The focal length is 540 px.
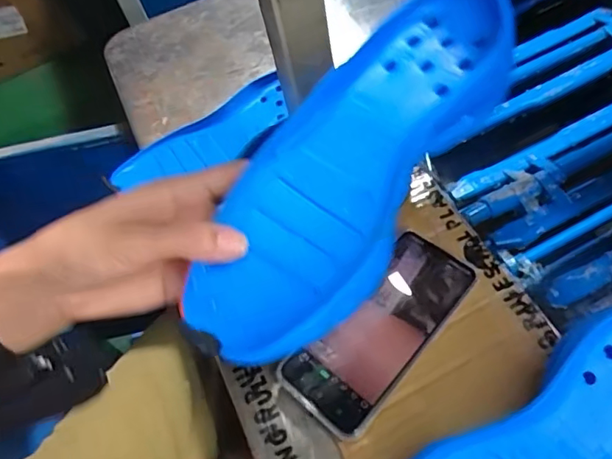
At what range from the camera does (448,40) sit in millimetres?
292

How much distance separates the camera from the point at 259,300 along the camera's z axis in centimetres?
25.7

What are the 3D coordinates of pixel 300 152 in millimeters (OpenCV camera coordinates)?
(-3, -42, 292)

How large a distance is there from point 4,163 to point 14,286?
1.726 feet

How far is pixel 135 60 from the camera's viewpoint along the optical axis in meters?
0.701

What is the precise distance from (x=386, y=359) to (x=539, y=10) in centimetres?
54.8

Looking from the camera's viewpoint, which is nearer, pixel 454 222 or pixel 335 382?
pixel 335 382

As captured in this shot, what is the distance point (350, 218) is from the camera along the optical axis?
0.879ft

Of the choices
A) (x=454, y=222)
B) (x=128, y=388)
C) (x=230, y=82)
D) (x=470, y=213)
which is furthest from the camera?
(x=230, y=82)

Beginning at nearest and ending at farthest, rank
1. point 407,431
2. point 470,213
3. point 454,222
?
point 407,431 → point 454,222 → point 470,213

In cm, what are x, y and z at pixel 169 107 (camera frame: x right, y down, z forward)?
(-16.0, -14.5, 63.7)

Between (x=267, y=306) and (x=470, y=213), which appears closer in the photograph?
(x=267, y=306)

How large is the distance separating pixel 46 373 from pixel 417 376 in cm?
24.5

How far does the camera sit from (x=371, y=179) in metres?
0.274

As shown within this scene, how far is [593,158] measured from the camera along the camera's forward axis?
0.549 meters

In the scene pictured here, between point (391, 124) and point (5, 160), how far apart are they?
0.635m

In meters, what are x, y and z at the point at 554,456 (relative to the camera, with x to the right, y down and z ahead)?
(0.143, 0.129, 0.315)

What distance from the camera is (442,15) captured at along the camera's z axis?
0.293 metres

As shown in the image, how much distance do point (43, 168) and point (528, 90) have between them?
2.078ft

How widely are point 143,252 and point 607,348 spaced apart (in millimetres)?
271

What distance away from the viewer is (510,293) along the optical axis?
427 millimetres

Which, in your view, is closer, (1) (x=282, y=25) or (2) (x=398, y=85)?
(2) (x=398, y=85)

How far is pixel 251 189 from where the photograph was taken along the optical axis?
0.956ft
